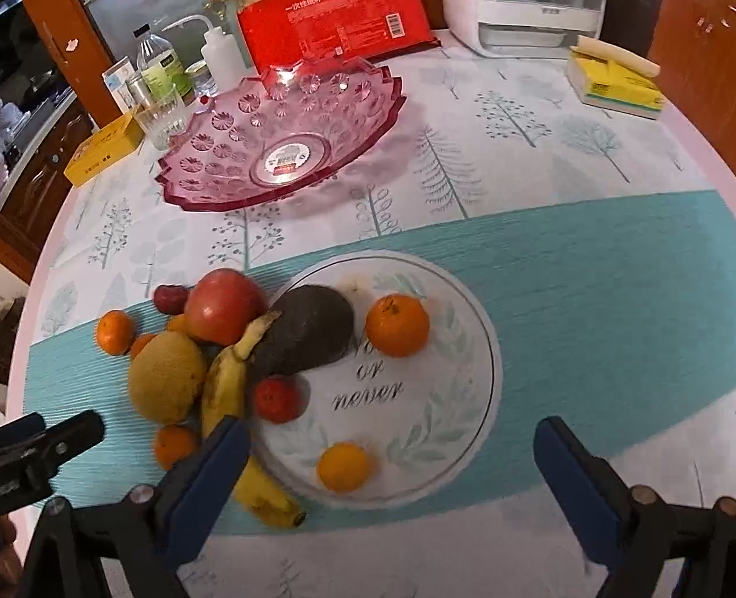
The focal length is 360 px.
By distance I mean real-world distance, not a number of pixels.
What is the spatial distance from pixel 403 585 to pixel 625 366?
235mm

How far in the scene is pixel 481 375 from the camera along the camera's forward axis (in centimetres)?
24.4

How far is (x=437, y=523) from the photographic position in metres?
0.20

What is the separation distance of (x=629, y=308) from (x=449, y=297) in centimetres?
16.2

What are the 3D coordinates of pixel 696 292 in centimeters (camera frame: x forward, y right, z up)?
(23.6, 31.8, 1.2)

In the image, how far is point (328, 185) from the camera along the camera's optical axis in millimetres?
357

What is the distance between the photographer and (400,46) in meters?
0.46

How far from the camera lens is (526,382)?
0.773 ft

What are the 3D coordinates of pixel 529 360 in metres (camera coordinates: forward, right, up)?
(0.242, 0.120, -0.045)

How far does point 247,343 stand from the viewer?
23.3cm

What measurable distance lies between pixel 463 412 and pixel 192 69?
69.0 centimetres

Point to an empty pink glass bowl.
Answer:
(286, 144)

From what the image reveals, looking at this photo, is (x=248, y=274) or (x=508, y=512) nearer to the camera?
(x=508, y=512)

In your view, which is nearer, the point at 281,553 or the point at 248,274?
the point at 281,553

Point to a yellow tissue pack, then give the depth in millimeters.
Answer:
(618, 83), 331 millimeters

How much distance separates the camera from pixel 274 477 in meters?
0.23

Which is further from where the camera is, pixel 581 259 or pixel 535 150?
pixel 535 150

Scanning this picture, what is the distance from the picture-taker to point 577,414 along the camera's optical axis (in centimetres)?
21.7

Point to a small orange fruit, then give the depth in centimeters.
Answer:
(345, 466), 20.7 centimeters

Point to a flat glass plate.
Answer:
(449,382)

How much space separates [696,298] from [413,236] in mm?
290
